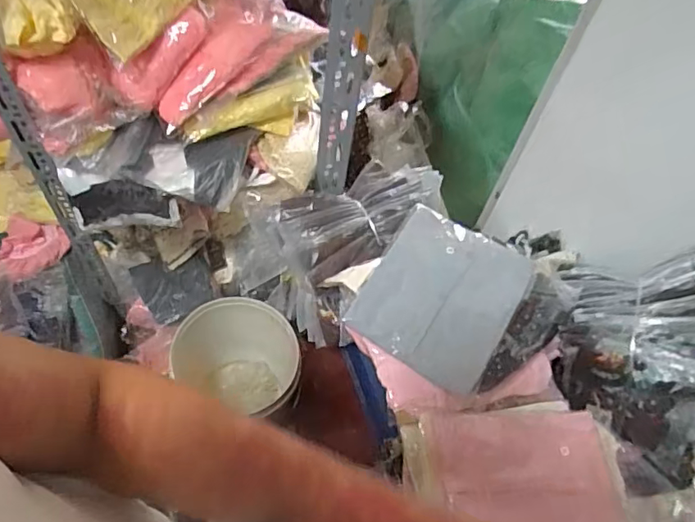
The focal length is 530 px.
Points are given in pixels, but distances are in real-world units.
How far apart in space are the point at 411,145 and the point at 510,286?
1.25 m

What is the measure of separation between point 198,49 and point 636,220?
3.474 feet

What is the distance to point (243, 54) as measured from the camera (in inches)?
35.84

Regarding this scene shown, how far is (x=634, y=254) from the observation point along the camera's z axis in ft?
4.54

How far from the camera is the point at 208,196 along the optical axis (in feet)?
3.24

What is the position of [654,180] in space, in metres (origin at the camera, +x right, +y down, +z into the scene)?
(0.664, -0.177, 1.319)

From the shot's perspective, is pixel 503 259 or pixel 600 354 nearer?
pixel 503 259

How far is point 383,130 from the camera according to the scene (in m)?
1.98

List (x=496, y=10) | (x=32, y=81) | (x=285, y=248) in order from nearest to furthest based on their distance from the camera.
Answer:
1. (x=32, y=81)
2. (x=285, y=248)
3. (x=496, y=10)

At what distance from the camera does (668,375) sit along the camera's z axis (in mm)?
926

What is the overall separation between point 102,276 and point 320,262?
0.71 meters

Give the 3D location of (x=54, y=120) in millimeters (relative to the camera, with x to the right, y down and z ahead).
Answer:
(-490, -236, 829)

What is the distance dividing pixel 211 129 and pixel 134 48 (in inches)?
7.18

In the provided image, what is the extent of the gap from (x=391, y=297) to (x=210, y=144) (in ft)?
1.47

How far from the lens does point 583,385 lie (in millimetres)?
1063

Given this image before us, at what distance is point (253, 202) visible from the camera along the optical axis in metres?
1.03

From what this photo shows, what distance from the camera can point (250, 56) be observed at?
0.92 metres

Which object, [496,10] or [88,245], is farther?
[496,10]

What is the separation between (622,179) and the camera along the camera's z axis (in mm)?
1347

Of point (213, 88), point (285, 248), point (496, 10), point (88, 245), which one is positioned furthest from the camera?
point (496, 10)

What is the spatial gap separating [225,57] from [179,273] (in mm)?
714

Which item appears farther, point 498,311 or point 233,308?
point 233,308

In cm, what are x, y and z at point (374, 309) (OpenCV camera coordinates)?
(3.4, 7.2, 81.1)
